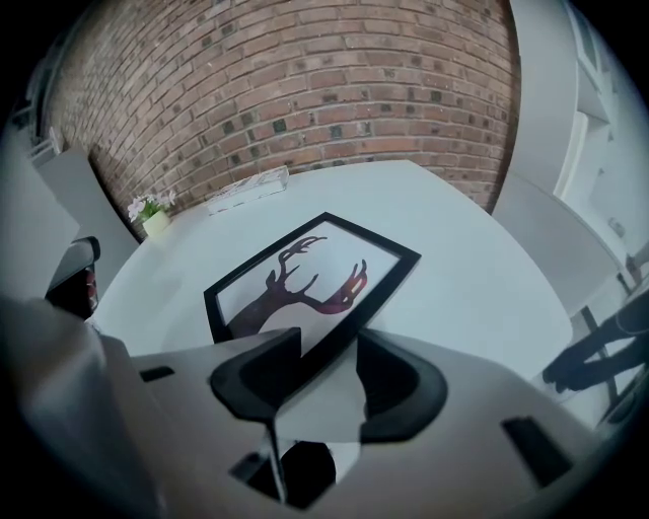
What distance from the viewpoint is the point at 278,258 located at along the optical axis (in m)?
0.21

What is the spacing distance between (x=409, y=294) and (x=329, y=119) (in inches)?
21.83

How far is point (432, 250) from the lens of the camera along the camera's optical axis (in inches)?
7.04

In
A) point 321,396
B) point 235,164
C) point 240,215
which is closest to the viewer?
point 321,396

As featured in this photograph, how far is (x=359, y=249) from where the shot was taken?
0.20 m

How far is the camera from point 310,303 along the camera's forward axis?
6.05 inches

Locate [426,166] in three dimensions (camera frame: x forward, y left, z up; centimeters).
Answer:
(51.0, -39.0, 36.1)

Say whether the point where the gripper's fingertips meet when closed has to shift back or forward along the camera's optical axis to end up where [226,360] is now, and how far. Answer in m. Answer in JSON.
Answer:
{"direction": "back", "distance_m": 0.056}

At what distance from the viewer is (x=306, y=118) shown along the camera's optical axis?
1.297ft

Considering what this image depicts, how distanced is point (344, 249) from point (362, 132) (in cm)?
48.2

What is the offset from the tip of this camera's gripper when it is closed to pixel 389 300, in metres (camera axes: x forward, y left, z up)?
(0.037, -0.067, 0.008)

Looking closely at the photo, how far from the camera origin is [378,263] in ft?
0.58

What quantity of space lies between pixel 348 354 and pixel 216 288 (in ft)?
0.64

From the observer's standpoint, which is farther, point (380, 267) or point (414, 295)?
point (380, 267)

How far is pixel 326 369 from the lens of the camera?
0.10 metres

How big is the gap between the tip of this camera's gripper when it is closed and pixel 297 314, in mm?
48

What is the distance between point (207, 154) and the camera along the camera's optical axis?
1.420 feet

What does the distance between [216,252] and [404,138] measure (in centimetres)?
66.2

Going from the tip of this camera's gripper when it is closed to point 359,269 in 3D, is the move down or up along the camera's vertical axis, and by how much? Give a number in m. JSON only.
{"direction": "up", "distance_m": 0.037}

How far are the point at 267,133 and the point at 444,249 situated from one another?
0.60 meters

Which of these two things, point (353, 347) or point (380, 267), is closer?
point (353, 347)

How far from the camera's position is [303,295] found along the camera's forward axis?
0.16 metres

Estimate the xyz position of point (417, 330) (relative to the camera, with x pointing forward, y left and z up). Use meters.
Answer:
(0.119, -0.078, -0.068)

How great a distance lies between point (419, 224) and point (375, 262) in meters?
0.11

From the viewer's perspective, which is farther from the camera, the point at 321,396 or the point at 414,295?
the point at 414,295

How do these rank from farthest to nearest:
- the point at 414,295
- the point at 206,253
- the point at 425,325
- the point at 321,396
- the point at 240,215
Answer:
the point at 240,215, the point at 206,253, the point at 414,295, the point at 425,325, the point at 321,396

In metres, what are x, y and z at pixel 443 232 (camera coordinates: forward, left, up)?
(0.198, -0.170, 0.034)
